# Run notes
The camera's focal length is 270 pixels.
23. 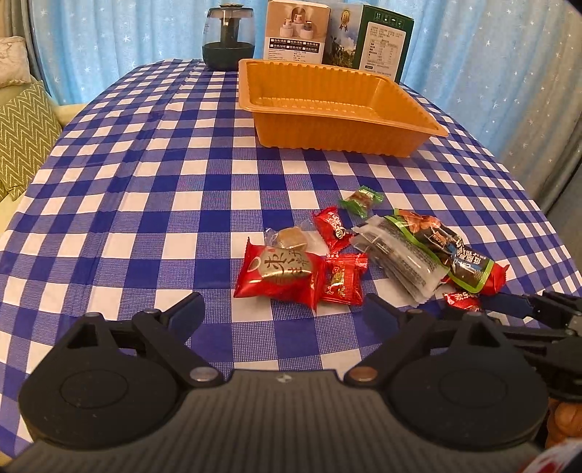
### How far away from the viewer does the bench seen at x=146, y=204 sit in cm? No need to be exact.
24 cm

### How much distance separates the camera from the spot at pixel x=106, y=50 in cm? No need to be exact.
75 cm

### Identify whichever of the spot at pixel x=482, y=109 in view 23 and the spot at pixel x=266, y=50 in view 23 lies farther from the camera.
the spot at pixel x=482, y=109 in view 23

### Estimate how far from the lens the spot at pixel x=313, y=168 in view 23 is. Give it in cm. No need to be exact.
31 cm

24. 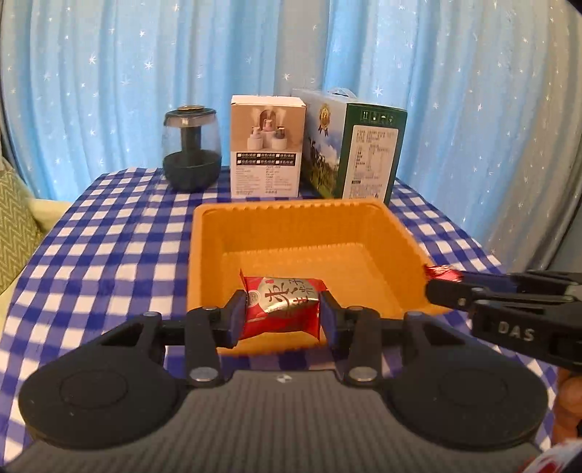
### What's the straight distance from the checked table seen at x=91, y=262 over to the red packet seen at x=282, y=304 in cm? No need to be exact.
34 cm

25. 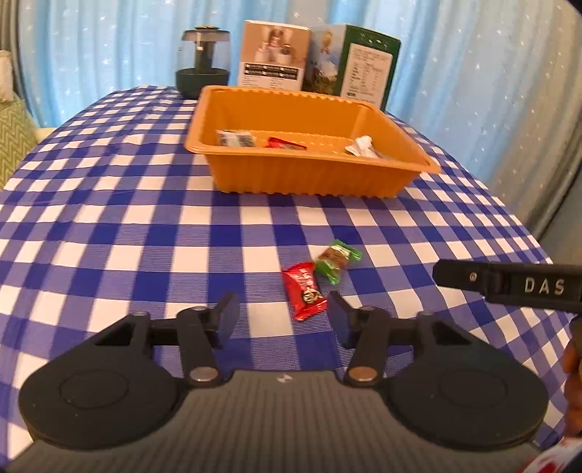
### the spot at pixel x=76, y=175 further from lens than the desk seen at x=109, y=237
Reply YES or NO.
YES

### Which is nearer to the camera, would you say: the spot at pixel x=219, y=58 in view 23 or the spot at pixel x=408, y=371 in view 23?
the spot at pixel x=408, y=371 in view 23

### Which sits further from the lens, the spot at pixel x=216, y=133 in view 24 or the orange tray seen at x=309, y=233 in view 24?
the spot at pixel x=216, y=133 in view 24

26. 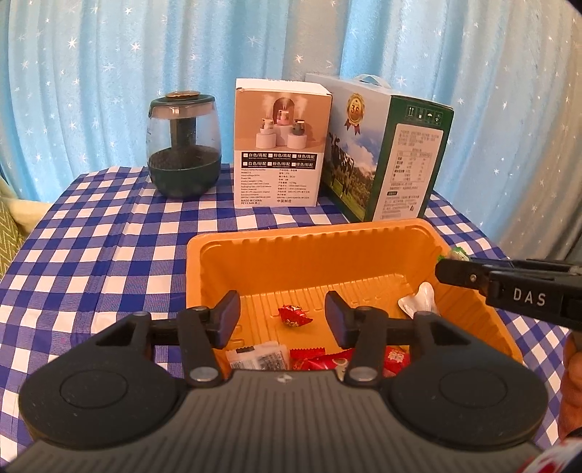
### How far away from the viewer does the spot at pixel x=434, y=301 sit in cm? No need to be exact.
27 cm

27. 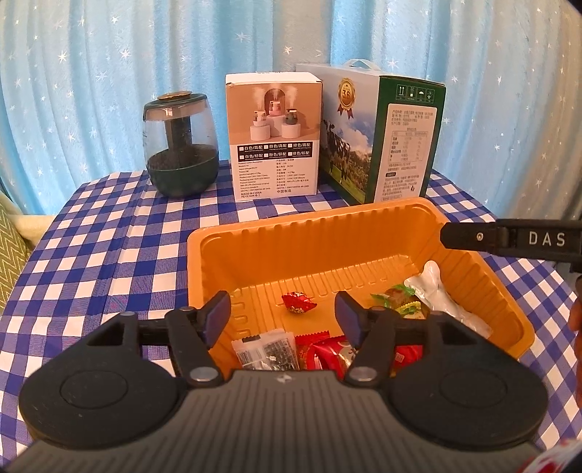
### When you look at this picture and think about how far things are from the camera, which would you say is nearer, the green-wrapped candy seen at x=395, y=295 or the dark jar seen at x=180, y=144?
the green-wrapped candy

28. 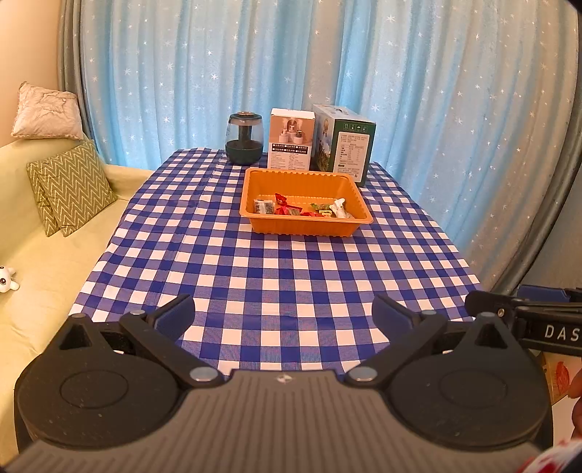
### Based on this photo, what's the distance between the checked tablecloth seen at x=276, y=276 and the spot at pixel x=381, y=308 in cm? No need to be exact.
34 cm

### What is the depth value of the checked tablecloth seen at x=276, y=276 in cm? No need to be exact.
45 cm

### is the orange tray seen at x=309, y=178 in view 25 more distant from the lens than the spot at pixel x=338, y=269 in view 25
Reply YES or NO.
YES

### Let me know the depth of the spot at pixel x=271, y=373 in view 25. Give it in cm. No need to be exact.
6 cm

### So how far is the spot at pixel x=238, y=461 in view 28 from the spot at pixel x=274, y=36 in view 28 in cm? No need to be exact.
117 cm

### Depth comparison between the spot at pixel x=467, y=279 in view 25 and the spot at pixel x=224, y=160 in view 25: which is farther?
the spot at pixel x=224, y=160 in view 25

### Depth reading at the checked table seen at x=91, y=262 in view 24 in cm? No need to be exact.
33 cm

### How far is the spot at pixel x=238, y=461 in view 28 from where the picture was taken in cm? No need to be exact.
3 cm

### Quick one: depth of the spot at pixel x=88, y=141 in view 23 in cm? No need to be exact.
31 cm

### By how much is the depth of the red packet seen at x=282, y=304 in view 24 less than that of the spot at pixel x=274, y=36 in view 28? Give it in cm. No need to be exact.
74 cm

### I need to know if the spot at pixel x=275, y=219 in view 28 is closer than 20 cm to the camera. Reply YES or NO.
NO

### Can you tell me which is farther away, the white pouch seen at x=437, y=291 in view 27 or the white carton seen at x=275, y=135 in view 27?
the white carton

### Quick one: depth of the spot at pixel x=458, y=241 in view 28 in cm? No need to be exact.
122 cm

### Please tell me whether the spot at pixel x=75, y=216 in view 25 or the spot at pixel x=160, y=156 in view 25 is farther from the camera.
the spot at pixel x=160, y=156 in view 25

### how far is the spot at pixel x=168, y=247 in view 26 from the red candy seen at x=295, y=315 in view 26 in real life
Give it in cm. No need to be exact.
19 cm

